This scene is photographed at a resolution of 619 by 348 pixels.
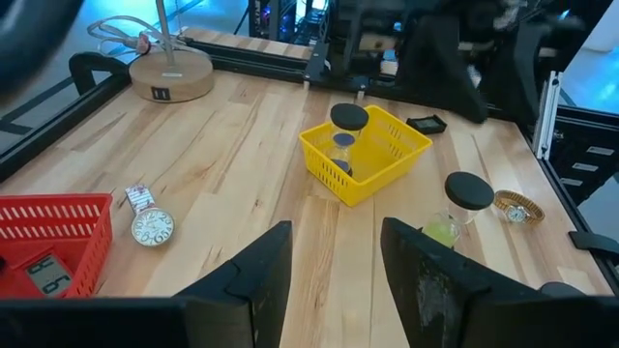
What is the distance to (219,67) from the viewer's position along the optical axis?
0.631 metres

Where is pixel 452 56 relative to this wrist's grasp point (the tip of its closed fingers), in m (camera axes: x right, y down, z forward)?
(0.087, -0.103, 0.106)

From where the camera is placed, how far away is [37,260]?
29.3 cm

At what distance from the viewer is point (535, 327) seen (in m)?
0.044

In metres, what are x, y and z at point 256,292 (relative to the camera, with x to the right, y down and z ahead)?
(-0.011, 0.022, 0.061)

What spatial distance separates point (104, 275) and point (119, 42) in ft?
1.393

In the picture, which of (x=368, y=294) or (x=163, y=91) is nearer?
(x=368, y=294)

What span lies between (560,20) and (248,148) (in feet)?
1.715

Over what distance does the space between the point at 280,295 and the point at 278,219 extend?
11.61 inches

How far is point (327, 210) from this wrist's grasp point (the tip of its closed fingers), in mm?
286

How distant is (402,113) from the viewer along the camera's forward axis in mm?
585

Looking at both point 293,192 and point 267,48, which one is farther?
point 267,48

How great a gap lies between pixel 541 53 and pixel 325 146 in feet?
1.356

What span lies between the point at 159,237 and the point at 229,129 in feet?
0.728

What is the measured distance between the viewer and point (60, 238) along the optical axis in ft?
1.046

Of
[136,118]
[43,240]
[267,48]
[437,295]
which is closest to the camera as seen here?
[437,295]

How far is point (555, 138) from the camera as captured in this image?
603 millimetres

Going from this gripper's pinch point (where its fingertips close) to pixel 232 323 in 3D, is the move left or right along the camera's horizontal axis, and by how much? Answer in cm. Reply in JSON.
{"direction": "left", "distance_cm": 2.2}

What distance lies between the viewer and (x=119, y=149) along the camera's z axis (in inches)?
17.08

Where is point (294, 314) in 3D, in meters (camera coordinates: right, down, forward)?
(-0.016, 0.131, 0.297)

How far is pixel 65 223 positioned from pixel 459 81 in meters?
0.378

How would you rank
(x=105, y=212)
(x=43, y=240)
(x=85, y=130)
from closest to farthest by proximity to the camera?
(x=105, y=212)
(x=43, y=240)
(x=85, y=130)

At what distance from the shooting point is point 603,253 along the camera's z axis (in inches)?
15.29

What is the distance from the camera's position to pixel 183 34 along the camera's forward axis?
28.28 inches

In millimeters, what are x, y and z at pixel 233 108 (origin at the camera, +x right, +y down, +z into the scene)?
(-133, -117, 535)

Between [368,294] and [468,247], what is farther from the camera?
[468,247]

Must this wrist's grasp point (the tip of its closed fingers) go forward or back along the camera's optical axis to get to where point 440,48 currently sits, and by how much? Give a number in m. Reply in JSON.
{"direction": "forward", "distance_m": 0.108}
